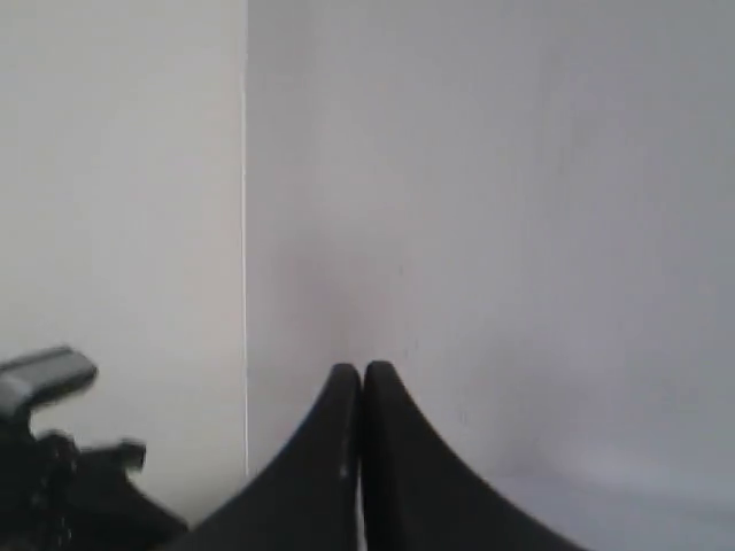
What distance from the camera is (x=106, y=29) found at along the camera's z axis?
102.0 centimetres

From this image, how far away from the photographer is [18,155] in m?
0.929

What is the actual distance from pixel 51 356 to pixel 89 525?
133 millimetres

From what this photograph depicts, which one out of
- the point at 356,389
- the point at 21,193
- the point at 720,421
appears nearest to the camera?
the point at 356,389

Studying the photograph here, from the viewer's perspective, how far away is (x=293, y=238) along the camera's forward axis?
1090mm

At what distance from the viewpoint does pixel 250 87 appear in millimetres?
1194

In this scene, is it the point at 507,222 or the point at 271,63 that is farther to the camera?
the point at 271,63

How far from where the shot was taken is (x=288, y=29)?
3.676 feet

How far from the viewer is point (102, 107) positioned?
101.2 cm

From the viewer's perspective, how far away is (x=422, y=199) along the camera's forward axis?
2.907 feet

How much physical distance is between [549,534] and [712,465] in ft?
2.220

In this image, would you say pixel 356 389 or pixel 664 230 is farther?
pixel 664 230

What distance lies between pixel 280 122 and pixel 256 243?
0.251 meters

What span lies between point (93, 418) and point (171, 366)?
154 mm

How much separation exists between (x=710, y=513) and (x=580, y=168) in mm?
413

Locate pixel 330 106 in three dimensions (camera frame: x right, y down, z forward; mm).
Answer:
(-65, -265, 1036)

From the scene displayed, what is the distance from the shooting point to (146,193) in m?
1.058

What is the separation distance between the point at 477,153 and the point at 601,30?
21.8cm

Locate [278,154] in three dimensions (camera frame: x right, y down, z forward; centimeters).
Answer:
(-17.4, -19.3, 112.8)

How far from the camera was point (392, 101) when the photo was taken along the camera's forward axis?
939mm

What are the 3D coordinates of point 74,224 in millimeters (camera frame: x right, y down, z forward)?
(-500, -46, 978)

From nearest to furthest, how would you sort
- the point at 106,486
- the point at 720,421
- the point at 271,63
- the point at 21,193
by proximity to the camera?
the point at 106,486 → the point at 720,421 → the point at 21,193 → the point at 271,63

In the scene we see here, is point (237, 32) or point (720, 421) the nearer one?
point (720, 421)
